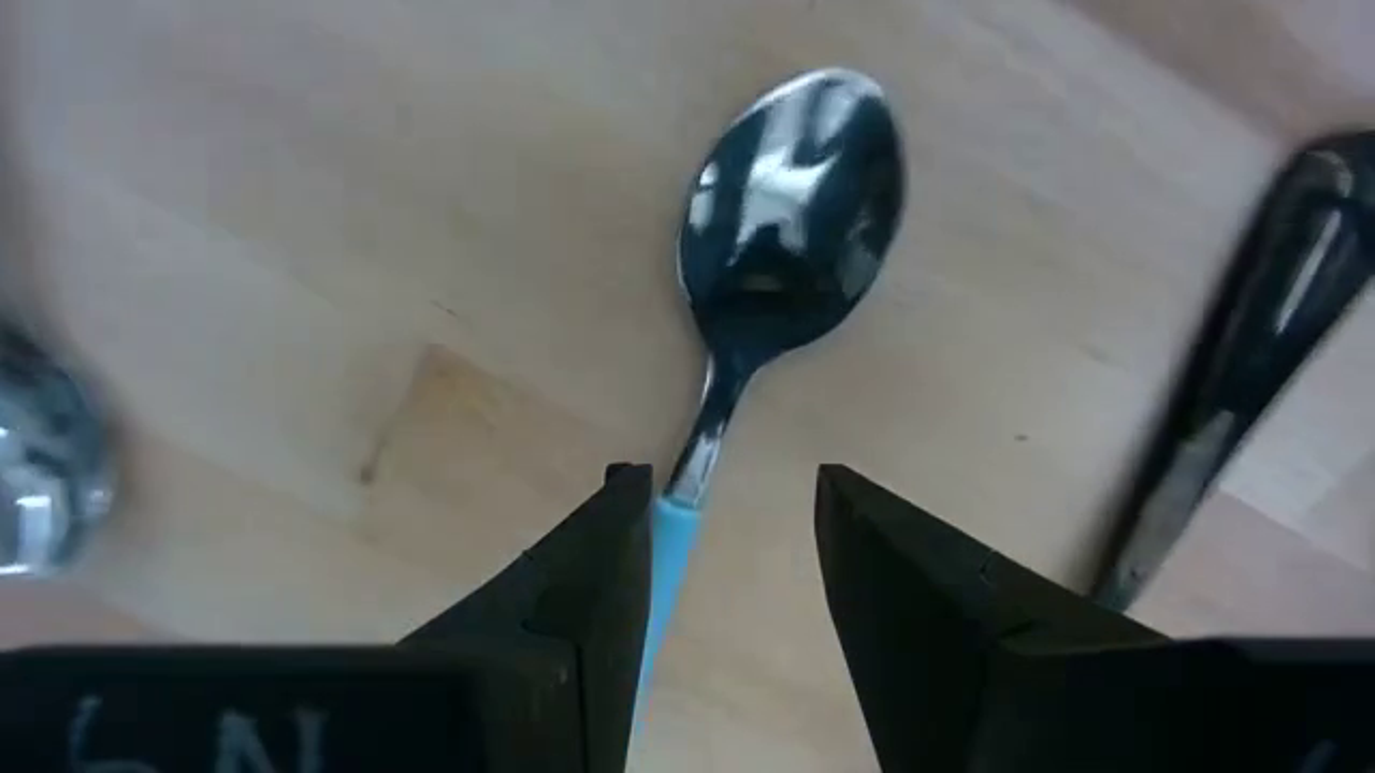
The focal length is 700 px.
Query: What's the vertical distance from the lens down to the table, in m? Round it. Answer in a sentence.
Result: It's 0.11 meters up.
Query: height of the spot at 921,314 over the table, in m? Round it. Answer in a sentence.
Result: It's 0.00 meters up.
